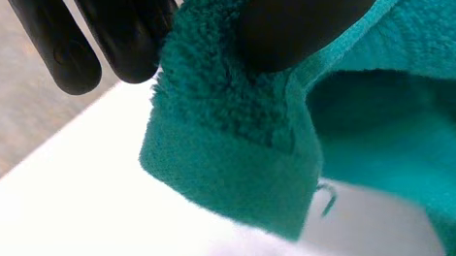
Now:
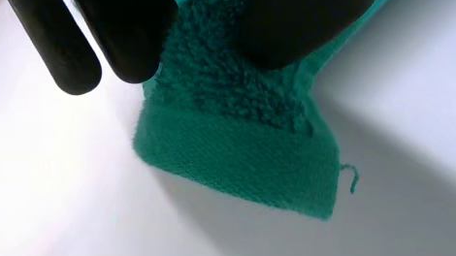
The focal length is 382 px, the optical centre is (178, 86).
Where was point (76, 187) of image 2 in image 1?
out of view
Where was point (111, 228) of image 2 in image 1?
out of view
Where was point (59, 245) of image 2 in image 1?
out of view
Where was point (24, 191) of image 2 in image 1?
out of view
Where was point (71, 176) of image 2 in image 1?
out of view
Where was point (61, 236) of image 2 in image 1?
out of view
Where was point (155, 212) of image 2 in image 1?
out of view
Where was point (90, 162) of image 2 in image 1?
out of view
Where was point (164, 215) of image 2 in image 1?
out of view
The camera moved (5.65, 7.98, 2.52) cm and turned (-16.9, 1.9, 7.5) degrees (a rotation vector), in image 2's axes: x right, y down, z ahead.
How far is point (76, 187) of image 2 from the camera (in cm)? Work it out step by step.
Same point in image 1: out of view, so can't triangulate
Estimated depth ≈ 26.7 cm
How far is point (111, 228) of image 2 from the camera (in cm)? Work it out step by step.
Same point in image 1: out of view, so can't triangulate
Estimated depth ≈ 23.4 cm
